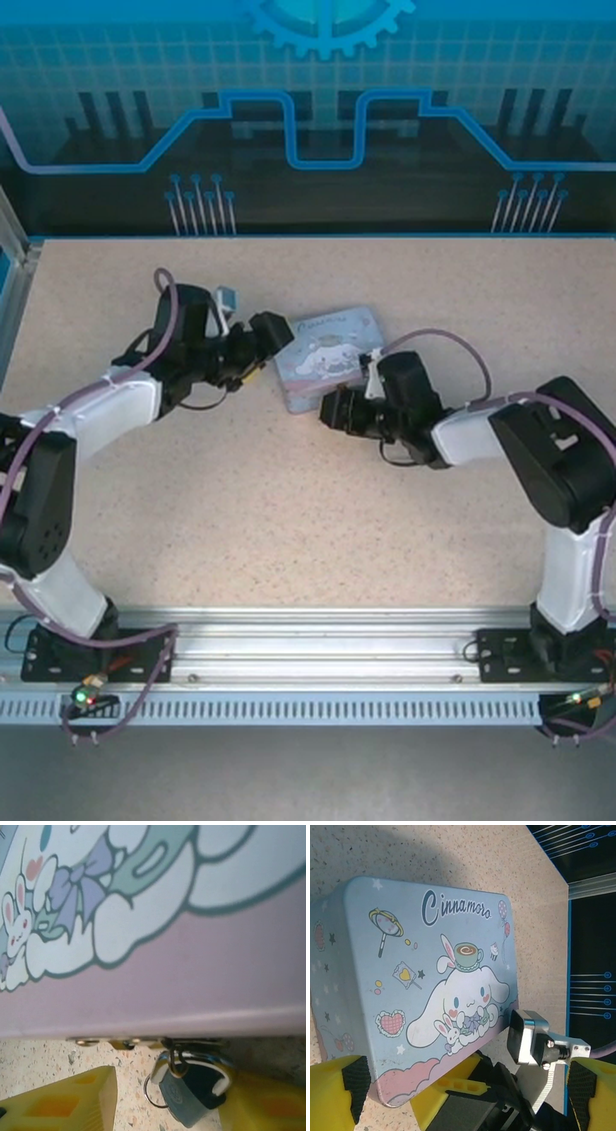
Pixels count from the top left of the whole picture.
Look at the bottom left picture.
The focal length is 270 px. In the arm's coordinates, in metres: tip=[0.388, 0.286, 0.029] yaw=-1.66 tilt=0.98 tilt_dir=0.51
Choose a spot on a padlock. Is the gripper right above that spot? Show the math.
Padlock: at (189, 1095)
Where the gripper would land: (166, 1079)
Error right in the image ≈ 0.011 m
Error up in the image ≈ -0.004 m
Image right, in the arm's axes = (cos(yaw), sin(yaw)) = (cos(-1.66), sin(-1.66)) = (-0.089, -0.996)
Image up, in the arm's axes = (-sin(yaw), cos(yaw)) = (0.996, -0.089)
Move = error right × image right + error up × image up = 0.011 × (-0.089, -0.996) + (-0.004) × (0.996, -0.089) = (-0.005, -0.011) m
New position = tip + move = (0.388, 0.286) + (-0.005, -0.011) = (0.383, 0.275) m
Distance to move = √((-0.005)² + (-0.011)²) = 0.012 m
Lined up (within 0.02 m)? 0.012 < 0.02, so yes
